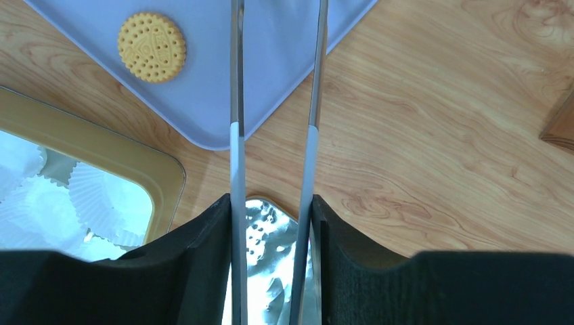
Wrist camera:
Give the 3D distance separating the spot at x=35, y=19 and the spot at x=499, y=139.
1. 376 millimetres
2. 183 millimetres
1
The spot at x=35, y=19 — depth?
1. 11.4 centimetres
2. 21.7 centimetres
2
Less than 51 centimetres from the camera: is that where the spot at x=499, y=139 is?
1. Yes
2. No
1
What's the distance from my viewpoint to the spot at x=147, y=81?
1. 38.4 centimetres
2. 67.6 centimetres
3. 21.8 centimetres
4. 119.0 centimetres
3
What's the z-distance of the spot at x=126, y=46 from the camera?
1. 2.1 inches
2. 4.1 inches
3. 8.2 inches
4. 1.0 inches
3
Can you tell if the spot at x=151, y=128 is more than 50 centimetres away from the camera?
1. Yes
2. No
2
